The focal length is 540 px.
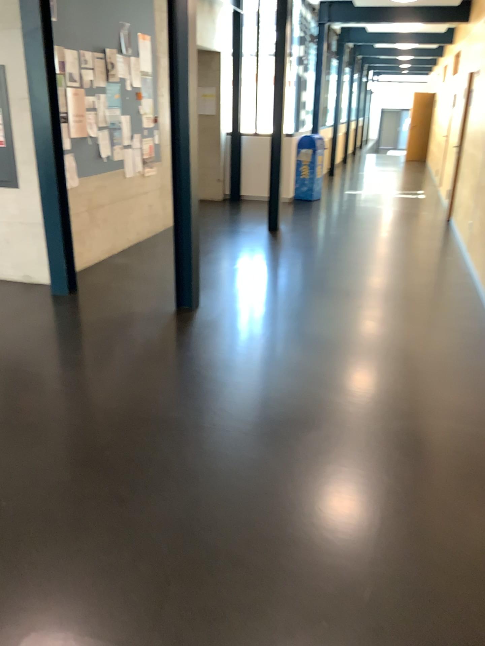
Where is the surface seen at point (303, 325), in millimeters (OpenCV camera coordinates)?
(462, 72, 4055)

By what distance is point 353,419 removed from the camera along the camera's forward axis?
9.35 ft

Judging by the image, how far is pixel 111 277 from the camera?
496 cm

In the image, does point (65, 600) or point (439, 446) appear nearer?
point (65, 600)

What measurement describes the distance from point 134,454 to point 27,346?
1501 millimetres

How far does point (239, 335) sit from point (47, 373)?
4.32 feet

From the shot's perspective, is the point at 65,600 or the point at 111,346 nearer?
the point at 65,600

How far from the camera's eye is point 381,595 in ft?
5.95

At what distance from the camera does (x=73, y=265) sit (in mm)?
4664

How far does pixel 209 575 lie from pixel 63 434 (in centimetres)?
113

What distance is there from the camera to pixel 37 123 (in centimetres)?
424

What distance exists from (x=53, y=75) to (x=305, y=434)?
3296mm

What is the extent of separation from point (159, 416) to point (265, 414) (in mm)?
561

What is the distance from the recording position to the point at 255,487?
232 centimetres

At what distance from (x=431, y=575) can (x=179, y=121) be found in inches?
129

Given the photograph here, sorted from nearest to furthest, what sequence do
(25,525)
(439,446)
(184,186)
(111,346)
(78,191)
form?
(25,525) → (439,446) → (111,346) → (184,186) → (78,191)

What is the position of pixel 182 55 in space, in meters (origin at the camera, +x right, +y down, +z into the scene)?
(-0.42, -1.82, 3.78)

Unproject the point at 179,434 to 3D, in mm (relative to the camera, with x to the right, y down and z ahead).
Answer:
(-309, 588, 2691)

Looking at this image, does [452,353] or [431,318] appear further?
[431,318]

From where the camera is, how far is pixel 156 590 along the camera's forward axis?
1.81m

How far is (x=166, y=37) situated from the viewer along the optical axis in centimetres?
376

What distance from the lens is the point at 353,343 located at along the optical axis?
3768 mm

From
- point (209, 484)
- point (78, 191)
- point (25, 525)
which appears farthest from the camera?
point (78, 191)
